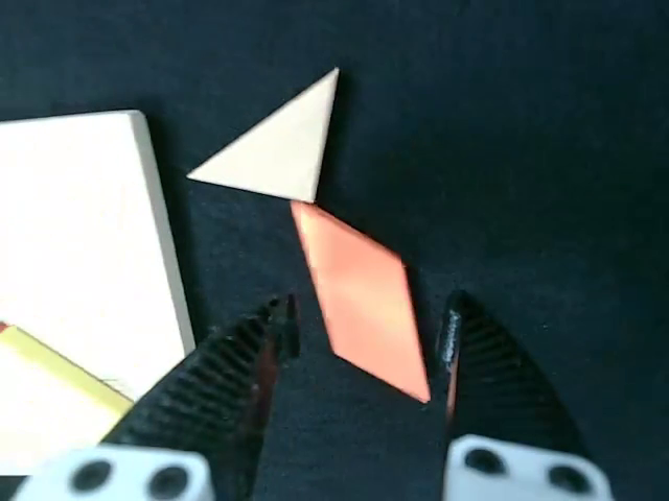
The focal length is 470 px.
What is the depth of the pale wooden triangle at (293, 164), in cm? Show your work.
Real size ~ 2.4 cm
Opposite edges: (262, 121), (315, 194)
Size in the image = sqrt((315 - 262)**2 + (194 - 121)**2) = 90 px
Depth = focal length * real size / size in the image = 470 * 2.4 / 90 = 12.5 cm
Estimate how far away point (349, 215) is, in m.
0.137
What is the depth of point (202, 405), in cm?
8.9
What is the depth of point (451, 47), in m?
0.120
